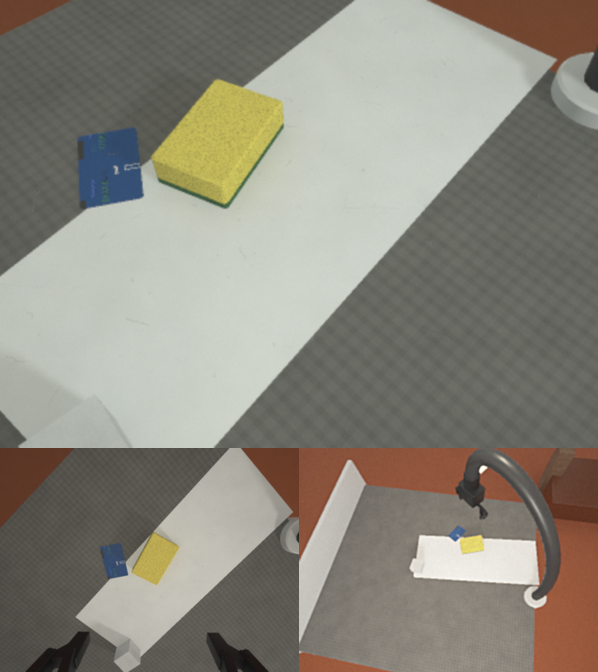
Operator: Estimate how far from the lens the block at pixel <127, 655> is.
Robot: Roughly 43.7 centimetres.
Operator: Please give distance of the card at pixel <114, 561> from the sponge at pixel <155, 558>.
Robot: Roughly 10.7 centimetres.
Operator: Determine whether the sponge at pixel <155, 558> is located at a distance greater than 70 centimetres from the camera.
Robot: No.
Operator: Find the distance between the card at pixel <114, 561> and the camera.
Robot: Roughly 42.6 centimetres.
Operator: I'm trying to figure out how much farther back point <13, 472> is than point <214, 626>. Any idea?
Robot: Roughly 58.0 centimetres.
Operator: I'd like the distance from the camera to point <111, 484>.
Robot: Roughly 38.5 centimetres.
Operator: What distance separates point <104, 465> from the camera?
Robot: Roughly 37.6 centimetres.
Operator: Tell me the distance from the viewpoint to point <213, 519>.
Robot: Roughly 41.2 centimetres.
